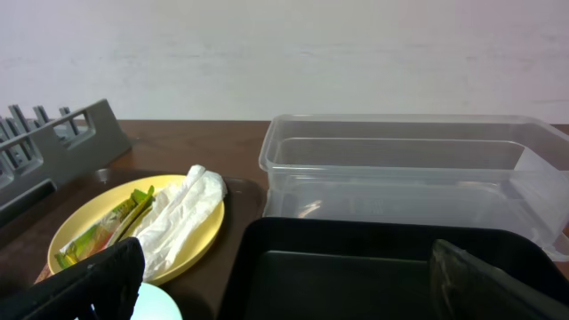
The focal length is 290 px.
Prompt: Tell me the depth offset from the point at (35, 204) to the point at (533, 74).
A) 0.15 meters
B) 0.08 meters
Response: A

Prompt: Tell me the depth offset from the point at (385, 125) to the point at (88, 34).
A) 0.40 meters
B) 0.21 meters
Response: B

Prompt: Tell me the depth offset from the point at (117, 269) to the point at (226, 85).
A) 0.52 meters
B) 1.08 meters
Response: A

